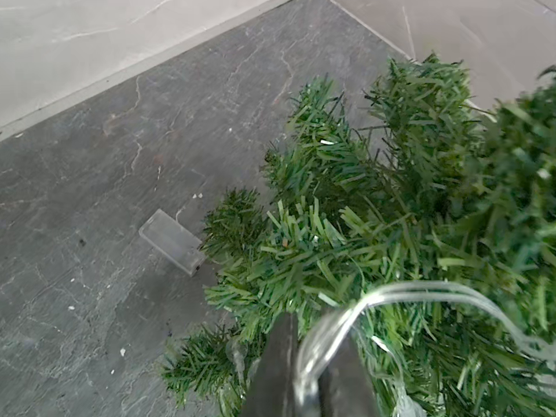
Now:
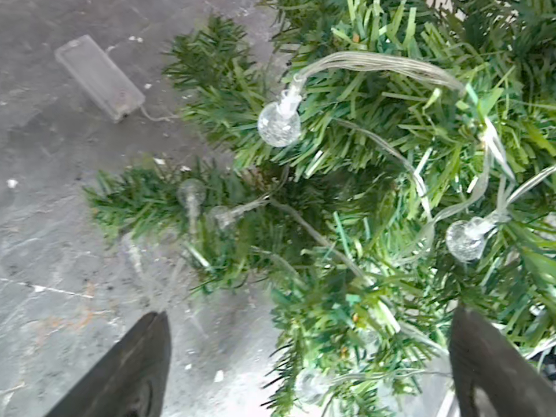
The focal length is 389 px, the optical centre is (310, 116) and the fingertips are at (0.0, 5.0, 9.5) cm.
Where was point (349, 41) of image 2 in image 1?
[280, 247]
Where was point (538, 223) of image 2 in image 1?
[499, 345]
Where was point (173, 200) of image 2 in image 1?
[223, 358]
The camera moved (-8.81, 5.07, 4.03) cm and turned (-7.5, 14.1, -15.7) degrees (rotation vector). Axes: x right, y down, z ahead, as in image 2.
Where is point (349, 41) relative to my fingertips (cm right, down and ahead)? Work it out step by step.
Match in image 1: (280, 247)
Lens distortion: small
Corrected for the turn = (280, 247) rotated by (7.5, -14.1, 15.7) degrees = (154, 172)
Shift in x = 154 - 349 = -195 px
Pixels from centre = 154 - 310 = -156 px
Depth = (focal length × move right - pixels from centre × move ahead) / shift = (389 × (-8.81) - (-156) × 4.03) / (-195) = (-3427.09 - (-628.68)) / (-195) = -2798.41 / (-195) = 14.4 cm
Right of the camera ≈ 1.4 cm
Down from the camera ≈ -2.6 cm
From the fingertips = (right, down, depth) - fingertips = (1.4, -2.6, 14.4) - (0.0, 5.0, 9.5) = (1.4, -7.6, 4.9) cm
Would closing now pinch that exact spot? no
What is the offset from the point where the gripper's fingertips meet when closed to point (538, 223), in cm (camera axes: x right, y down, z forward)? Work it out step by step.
Match in image 1: (499, 345)
Lens distortion: small
Corrected for the turn = (499, 345) rotated by (7.5, -14.1, 15.7) degrees = (332, 294)
Shift in x = 332 - 538 = -206 px
Pixels from centre = 332 - 310 = 22 px
Depth = (focal length × move right - pixels from centre × move ahead) / shift = (389 × (-8.81) - 22 × 4.03) / (-206) = (-3427.09 - 88.66) / (-206) = -3515.75 / (-206) = 17.1 cm
Right of the camera ≈ 10.0 cm
Down from the camera ≈ 4.4 cm
From the fingertips = (right, down, depth) - fingertips = (10.0, 4.4, 17.1) - (0.0, 5.0, 9.5) = (10.0, -0.6, 7.6) cm
Would closing now pinch that exact spot? no
